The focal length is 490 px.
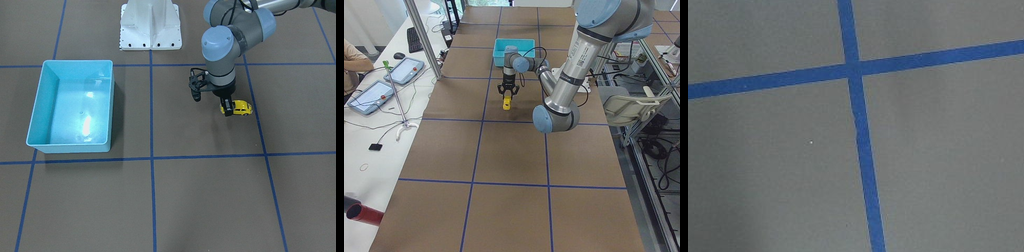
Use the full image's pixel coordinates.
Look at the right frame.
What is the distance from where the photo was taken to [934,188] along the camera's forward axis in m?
0.35

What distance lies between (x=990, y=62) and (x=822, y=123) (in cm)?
12.8

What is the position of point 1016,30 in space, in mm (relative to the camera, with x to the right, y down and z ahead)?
(115, -68, 351)

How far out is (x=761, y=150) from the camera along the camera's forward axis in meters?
0.34

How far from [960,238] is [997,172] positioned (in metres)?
0.06

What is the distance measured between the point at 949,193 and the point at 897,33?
0.393 feet

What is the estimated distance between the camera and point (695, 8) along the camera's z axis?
338 mm

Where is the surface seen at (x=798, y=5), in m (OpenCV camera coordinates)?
(-0.040, -0.083, 0.342)

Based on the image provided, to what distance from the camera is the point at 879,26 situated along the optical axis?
1.132 ft

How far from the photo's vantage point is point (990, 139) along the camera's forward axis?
1.144 ft

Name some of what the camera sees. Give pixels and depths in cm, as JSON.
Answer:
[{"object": "mat", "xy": [852, 68], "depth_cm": 34.4}]

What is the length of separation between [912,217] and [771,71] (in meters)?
0.14

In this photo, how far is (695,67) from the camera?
338 mm

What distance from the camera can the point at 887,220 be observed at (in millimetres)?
344

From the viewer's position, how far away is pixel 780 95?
341 mm
